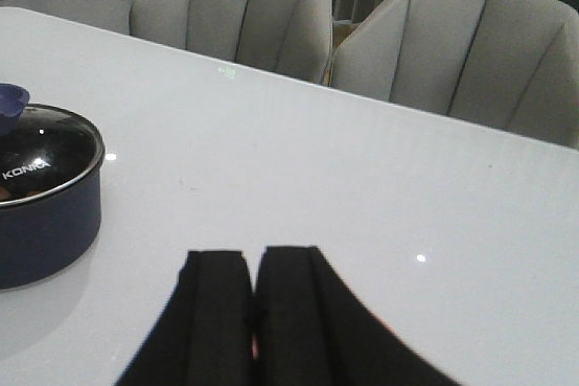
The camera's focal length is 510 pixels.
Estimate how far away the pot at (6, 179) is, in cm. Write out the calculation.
Physical size ≈ 16.7 cm
Edges: (7, 84), (7, 288)
Size in pixels = 288 - 84 = 204 px
Distance from the camera = focal length × physical size / size in pixels = 510 × 16.7 / 204 = 41.8 cm
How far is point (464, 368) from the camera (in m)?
0.393
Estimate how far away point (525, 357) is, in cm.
40.9
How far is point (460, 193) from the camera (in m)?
0.614
